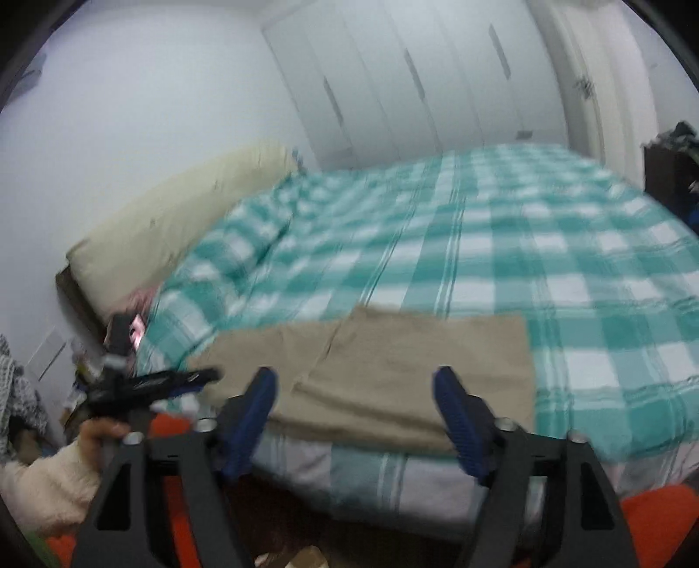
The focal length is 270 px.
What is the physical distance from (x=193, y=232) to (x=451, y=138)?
2048mm

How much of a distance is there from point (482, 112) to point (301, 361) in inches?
90.89

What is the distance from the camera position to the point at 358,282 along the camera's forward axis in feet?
1.994

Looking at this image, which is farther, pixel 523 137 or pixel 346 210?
pixel 523 137

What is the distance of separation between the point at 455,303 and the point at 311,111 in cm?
251.4

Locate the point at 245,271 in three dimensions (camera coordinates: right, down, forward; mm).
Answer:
(-371, -98, 875)

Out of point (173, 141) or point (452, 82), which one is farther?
point (452, 82)

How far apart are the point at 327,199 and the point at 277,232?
1.440ft

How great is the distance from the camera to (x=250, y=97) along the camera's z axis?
1601 millimetres

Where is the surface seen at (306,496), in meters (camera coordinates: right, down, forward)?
(-0.066, 0.274, 0.300)

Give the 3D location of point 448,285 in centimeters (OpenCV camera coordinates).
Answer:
(17.8, -2.8, 48.1)

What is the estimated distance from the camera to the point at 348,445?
271 mm

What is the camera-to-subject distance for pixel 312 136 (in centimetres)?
226.1

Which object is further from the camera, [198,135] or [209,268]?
[198,135]

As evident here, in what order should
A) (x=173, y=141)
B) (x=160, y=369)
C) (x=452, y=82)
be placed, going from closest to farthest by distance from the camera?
(x=160, y=369) → (x=173, y=141) → (x=452, y=82)

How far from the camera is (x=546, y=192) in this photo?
0.646m

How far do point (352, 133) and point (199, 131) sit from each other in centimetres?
137.6

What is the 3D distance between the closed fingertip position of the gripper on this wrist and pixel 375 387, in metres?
0.231

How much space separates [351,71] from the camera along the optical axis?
5.645 ft

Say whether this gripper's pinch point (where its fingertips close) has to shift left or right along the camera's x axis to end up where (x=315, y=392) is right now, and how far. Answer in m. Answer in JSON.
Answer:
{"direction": "left", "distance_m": 0.054}

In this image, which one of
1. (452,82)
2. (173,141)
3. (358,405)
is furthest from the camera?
(452,82)

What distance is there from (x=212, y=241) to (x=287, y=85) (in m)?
2.207

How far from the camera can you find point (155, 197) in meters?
0.928

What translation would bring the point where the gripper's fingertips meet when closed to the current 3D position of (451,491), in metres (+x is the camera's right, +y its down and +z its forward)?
(0.098, 0.155, 0.077)

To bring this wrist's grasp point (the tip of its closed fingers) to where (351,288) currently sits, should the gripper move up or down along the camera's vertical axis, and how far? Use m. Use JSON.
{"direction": "up", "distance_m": 0.063}

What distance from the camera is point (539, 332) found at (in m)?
0.315

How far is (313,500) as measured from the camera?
0.968ft
